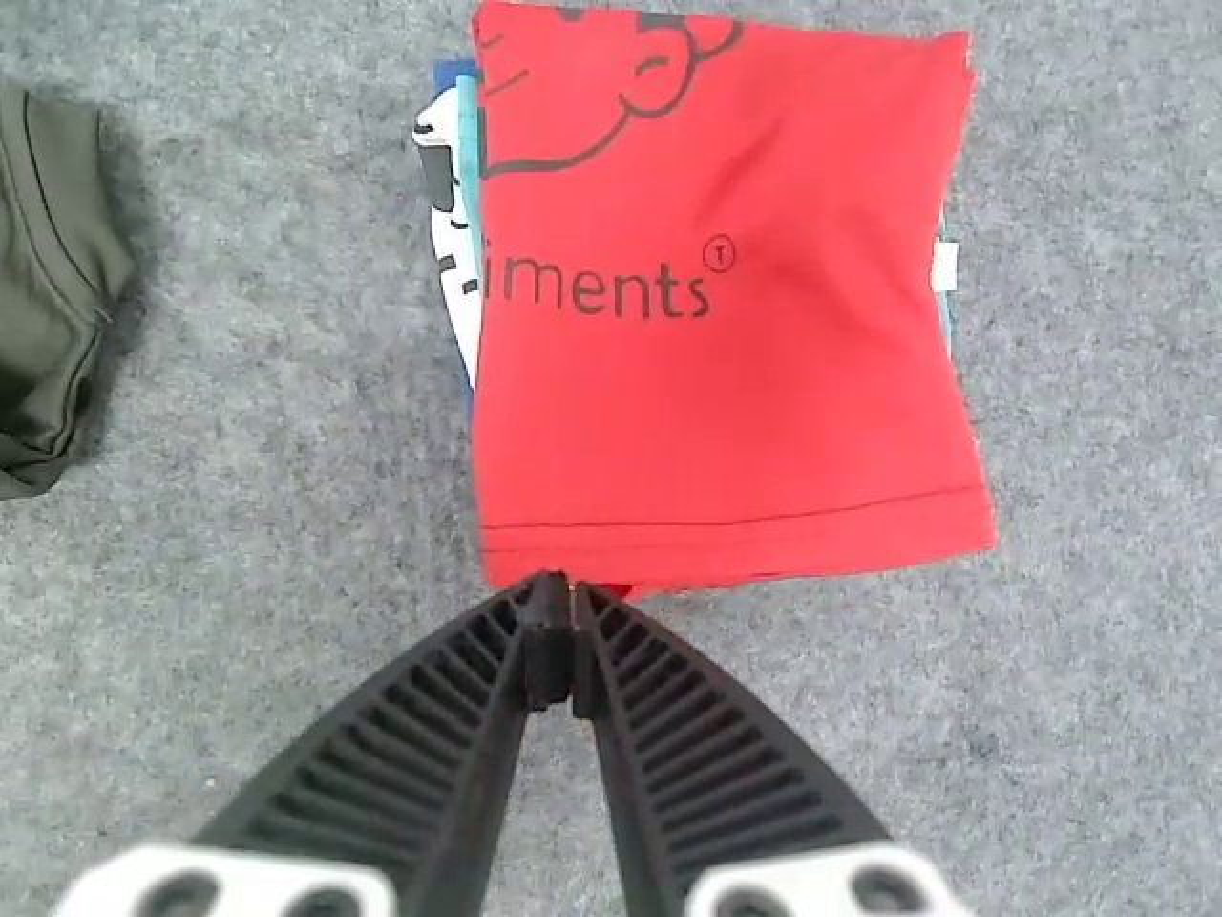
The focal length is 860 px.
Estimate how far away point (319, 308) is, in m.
0.288
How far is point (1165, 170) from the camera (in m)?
0.373
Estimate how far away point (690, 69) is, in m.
0.253
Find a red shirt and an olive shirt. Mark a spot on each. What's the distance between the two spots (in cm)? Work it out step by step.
Red shirt: at (718, 402), depth ≈ 24.9 cm
Olive shirt: at (65, 262), depth ≈ 26.9 cm
Difference across the image ≈ 20.6 cm
Depth difference = 26.9 - 24.9 = 2.0 cm
Distance = √(difference across the image² + depth difference²) = √(20.6² + 2.0²) = 20.7 cm
